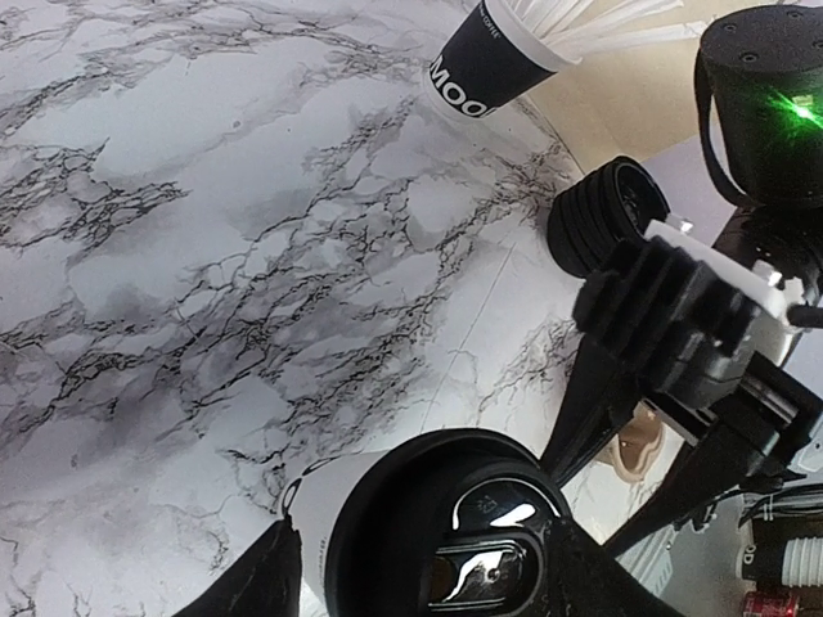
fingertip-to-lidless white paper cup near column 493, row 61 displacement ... right: 2 in, up: 6 in, forward: 10 in
